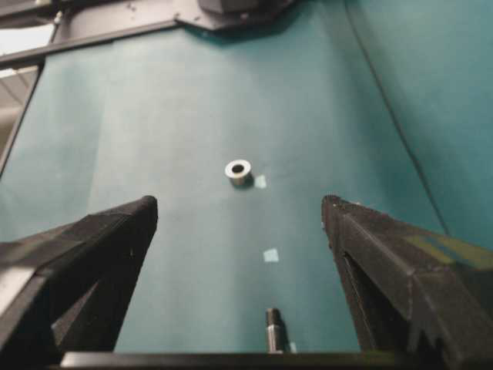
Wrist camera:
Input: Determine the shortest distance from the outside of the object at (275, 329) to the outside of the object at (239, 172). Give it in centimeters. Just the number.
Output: 14.5
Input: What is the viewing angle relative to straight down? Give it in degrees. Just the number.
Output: 44
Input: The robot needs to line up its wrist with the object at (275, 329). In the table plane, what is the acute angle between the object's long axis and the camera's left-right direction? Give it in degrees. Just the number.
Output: 88
